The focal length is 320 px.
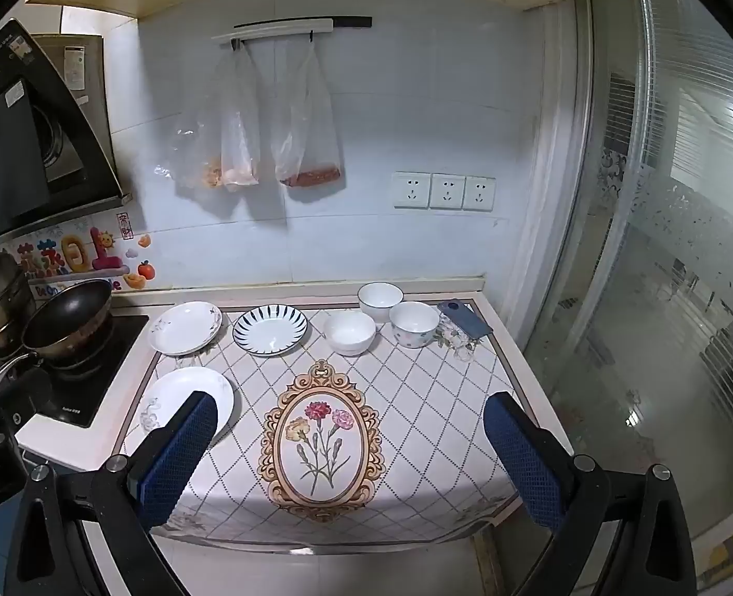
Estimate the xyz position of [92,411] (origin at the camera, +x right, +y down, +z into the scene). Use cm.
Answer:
(-60.9, 25.4, 48.8)

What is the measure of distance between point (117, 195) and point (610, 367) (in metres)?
1.179

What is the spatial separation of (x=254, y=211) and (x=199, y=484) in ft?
2.009

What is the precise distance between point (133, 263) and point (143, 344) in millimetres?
251

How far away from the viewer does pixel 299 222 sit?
0.765 metres

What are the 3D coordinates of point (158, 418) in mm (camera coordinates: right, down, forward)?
(-417, 243, 515)

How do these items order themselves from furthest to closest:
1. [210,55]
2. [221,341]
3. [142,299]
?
[142,299], [221,341], [210,55]

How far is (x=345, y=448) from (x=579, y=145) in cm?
79.3

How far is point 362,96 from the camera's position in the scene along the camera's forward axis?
1.980 feet

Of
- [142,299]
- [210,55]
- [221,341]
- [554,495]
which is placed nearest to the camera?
[554,495]

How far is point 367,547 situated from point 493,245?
86.1cm

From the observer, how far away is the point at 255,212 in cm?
73.4

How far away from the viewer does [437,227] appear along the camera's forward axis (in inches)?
32.04

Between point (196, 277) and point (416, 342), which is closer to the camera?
point (416, 342)

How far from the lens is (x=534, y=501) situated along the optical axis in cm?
7.4

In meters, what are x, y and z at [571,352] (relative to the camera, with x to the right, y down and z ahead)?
(0.507, 0.132, 0.669)

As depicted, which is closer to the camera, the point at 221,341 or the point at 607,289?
the point at 607,289

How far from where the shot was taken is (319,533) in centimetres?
50.1

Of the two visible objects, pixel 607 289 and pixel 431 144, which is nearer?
pixel 607 289

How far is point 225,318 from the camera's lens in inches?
31.14

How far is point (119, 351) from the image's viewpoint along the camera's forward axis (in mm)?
650

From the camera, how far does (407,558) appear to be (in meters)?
0.899

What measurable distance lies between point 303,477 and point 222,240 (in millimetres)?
603
